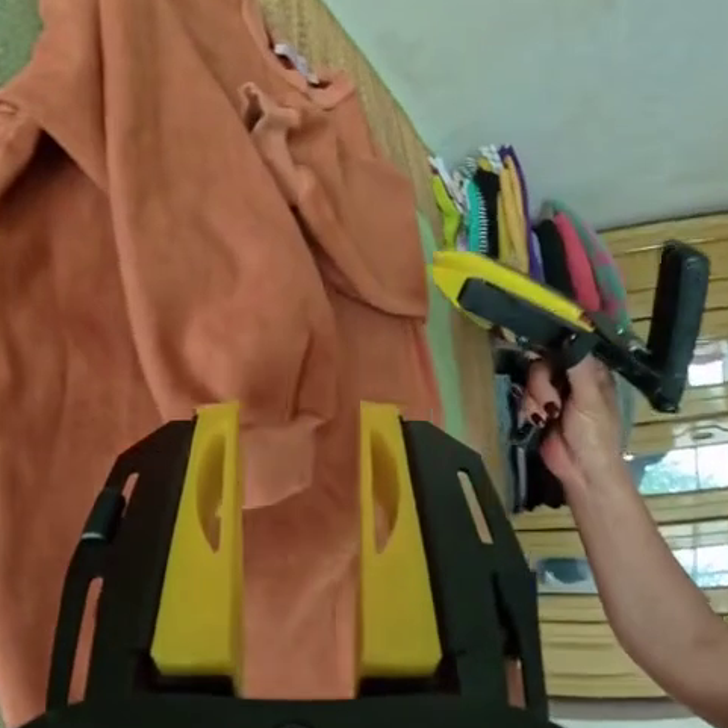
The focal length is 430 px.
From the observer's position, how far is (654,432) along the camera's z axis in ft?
4.338

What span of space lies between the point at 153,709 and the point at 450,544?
6.1 centimetres

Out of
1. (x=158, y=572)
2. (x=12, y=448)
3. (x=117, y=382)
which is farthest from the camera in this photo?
(x=117, y=382)

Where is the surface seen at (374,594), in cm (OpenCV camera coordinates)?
(0.3, 4.0, 6.9)

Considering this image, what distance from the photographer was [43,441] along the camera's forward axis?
0.452ft

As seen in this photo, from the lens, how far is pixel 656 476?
4.286 ft

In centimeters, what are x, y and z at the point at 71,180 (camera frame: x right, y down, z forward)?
(-13.7, -9.5, 16.8)

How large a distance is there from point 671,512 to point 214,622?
5.613ft

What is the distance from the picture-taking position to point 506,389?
115.9 cm

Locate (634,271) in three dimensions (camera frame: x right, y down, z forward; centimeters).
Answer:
(99.5, -35.5, 141.4)

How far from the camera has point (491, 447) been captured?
993 millimetres

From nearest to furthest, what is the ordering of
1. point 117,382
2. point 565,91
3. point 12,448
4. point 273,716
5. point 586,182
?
point 273,716 < point 12,448 < point 117,382 < point 565,91 < point 586,182

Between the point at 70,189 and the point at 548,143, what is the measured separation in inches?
45.33

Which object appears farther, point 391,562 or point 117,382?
point 117,382

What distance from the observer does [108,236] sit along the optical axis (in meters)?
0.181

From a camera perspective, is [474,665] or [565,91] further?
[565,91]

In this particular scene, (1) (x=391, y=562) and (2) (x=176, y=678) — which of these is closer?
(2) (x=176, y=678)

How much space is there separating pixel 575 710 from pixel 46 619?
1960 millimetres

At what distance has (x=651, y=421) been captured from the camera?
133.2 cm

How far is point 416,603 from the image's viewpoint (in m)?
0.069

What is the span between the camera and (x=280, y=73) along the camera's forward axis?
0.369m

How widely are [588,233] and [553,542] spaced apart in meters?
1.016

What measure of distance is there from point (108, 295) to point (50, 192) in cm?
5.9
